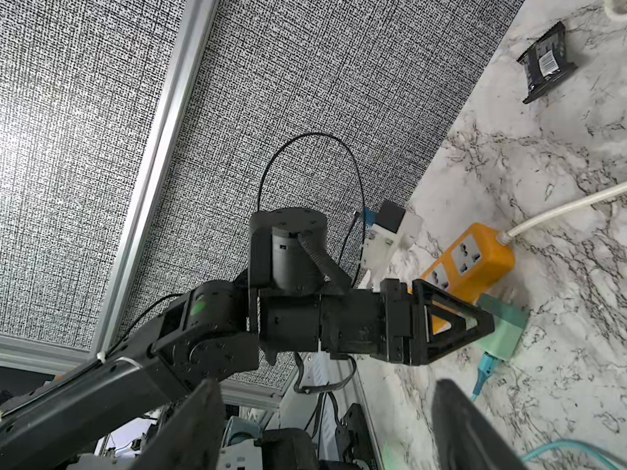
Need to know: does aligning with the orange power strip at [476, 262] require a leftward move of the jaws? No.
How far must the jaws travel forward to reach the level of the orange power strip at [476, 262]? Something like 24.1 cm.
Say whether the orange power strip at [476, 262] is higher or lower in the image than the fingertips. In the image, the orange power strip at [476, 262] appears higher than the fingertips.
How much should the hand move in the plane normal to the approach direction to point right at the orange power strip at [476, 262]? The gripper should go 15.5 cm to the right and 12.6 cm down.
